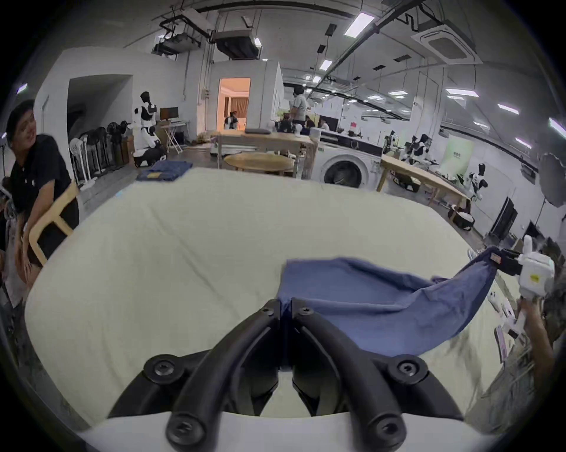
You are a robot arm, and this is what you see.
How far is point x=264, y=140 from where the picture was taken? ~123 centimetres
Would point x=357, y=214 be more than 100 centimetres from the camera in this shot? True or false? False
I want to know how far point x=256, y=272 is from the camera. ~35 centimetres
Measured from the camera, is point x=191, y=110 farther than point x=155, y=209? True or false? True
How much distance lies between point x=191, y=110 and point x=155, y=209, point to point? ~573 centimetres
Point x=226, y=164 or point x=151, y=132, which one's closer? Point x=226, y=164
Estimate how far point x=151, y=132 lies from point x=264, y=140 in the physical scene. ~285 centimetres
